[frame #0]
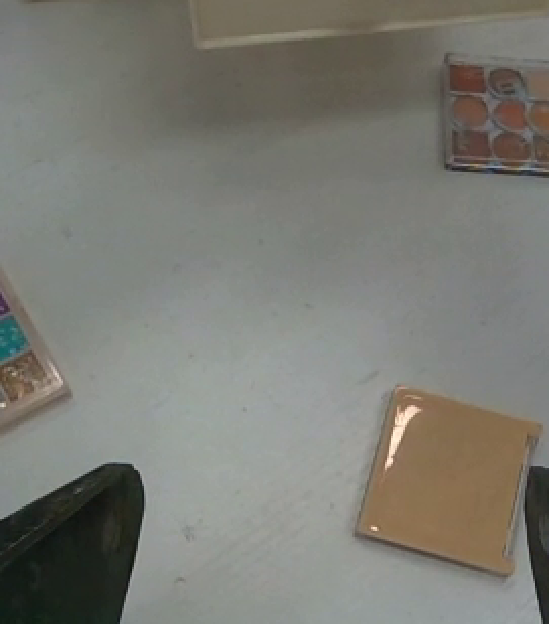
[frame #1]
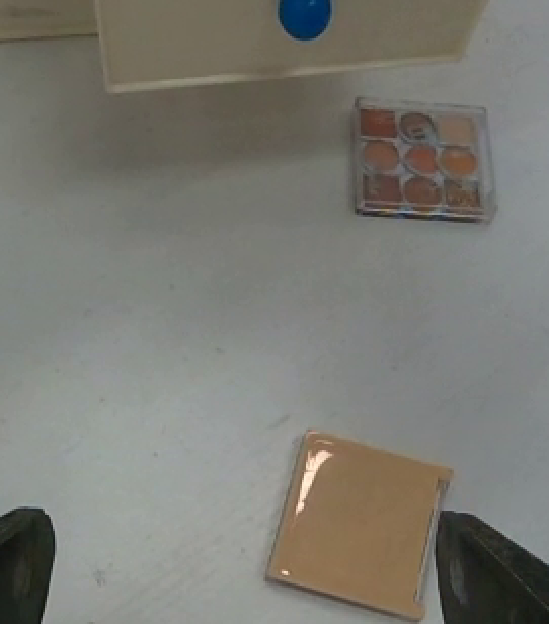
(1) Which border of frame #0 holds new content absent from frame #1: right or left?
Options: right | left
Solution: left
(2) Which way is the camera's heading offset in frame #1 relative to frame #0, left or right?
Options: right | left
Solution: right
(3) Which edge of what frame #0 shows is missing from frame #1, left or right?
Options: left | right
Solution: left
